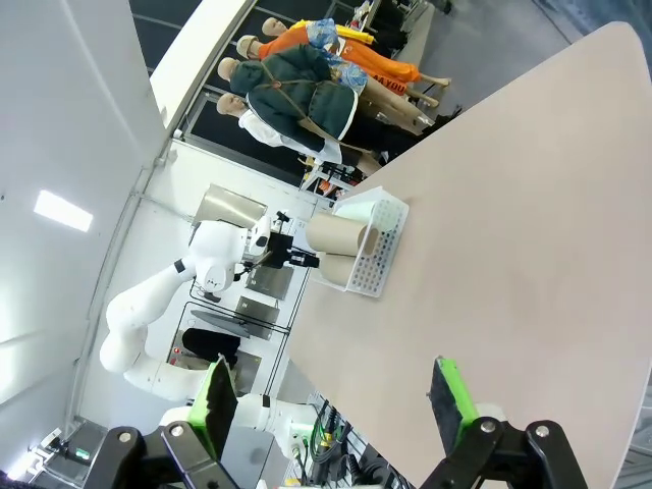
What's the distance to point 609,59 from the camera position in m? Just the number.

0.29

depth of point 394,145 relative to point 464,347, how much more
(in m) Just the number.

1.84

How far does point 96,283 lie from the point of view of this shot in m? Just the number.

3.51

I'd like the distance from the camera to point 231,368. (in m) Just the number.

4.18

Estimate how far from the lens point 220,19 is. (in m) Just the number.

3.93

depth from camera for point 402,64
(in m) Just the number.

2.76

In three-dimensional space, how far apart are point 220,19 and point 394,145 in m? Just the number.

3.39

